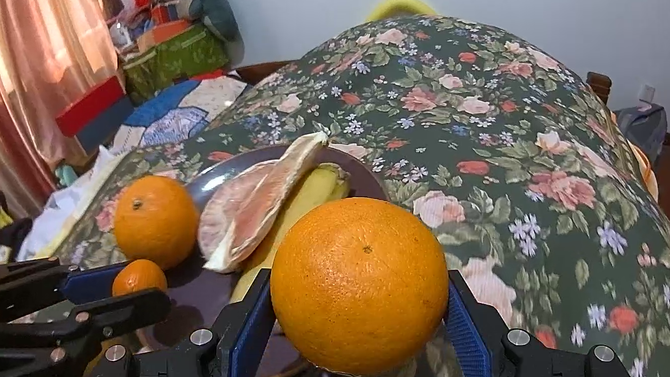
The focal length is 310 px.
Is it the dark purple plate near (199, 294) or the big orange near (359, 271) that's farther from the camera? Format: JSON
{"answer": "dark purple plate"}

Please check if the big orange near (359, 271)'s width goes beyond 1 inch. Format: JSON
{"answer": true}

